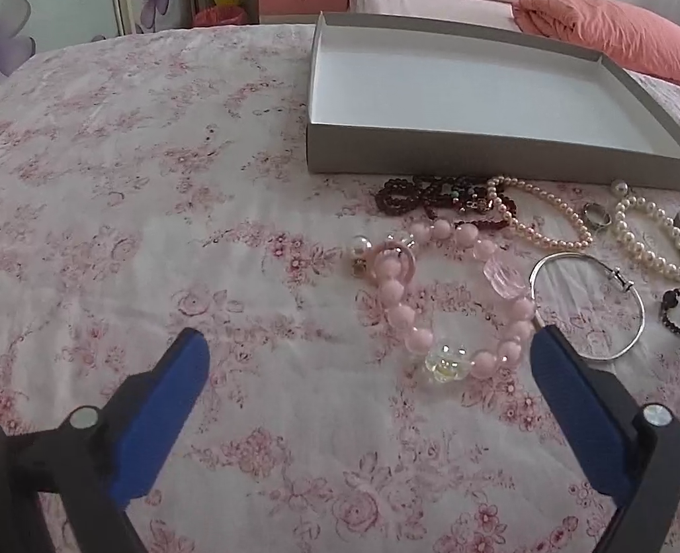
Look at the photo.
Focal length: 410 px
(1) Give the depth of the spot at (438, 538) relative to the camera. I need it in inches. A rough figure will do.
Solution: 5 in.
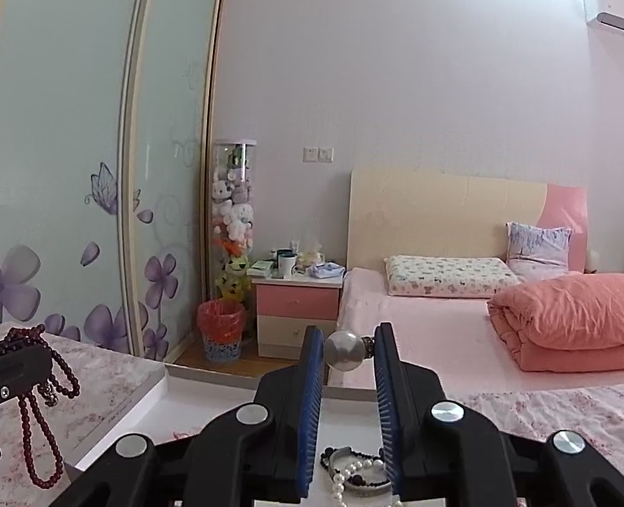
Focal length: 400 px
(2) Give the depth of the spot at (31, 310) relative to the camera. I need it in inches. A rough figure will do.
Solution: 41 in.
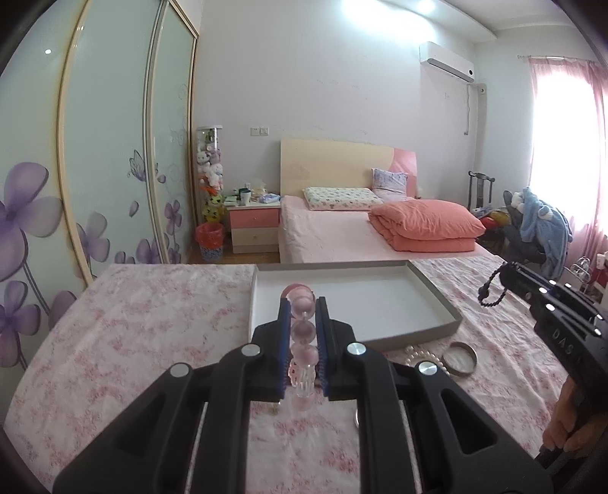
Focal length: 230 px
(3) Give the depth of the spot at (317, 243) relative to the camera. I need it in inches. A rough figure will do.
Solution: 53 in.
